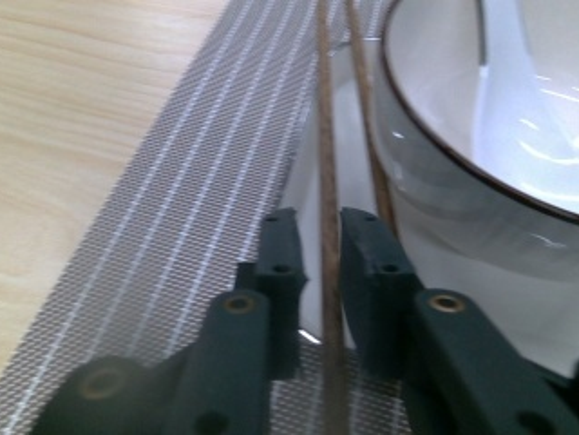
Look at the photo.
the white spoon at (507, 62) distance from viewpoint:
5.4 inches
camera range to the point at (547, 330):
5.3 inches
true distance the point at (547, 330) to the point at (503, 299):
0.6 inches
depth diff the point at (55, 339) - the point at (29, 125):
-2.0 inches
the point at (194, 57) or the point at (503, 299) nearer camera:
the point at (503, 299)
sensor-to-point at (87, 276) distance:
5.7 inches
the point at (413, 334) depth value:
2.8 inches
